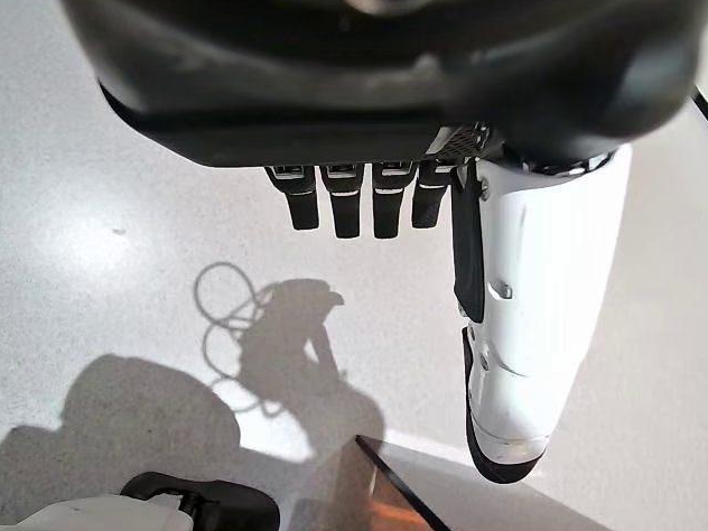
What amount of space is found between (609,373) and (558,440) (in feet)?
0.59

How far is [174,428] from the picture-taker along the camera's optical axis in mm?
450

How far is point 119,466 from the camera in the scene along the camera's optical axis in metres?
0.42

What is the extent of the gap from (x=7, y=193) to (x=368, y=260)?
1.620 feet

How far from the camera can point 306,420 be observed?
0.49 meters

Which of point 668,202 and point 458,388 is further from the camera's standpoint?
point 668,202

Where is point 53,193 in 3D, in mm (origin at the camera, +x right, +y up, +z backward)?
(-401, 97, -493)

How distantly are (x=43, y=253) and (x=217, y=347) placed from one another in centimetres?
24.6

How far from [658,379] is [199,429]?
819 millimetres

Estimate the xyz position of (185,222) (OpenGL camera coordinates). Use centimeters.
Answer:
(-24.4, 6.3, -53.3)

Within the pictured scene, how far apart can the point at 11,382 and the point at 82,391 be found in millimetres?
72

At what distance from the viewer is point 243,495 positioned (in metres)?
0.43

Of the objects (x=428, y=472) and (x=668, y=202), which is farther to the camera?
(x=668, y=202)

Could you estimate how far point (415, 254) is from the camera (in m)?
0.63

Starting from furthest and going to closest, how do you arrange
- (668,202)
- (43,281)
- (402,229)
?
(668,202)
(402,229)
(43,281)

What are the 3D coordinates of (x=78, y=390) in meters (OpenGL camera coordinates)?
(-0.321, -0.146, -0.435)

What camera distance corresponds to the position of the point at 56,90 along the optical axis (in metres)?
0.54

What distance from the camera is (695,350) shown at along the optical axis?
751 millimetres

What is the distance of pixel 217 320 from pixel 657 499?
782 millimetres

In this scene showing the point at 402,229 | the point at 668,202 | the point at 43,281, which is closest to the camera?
the point at 43,281

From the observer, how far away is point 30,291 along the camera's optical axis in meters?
0.45

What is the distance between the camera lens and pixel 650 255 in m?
0.80
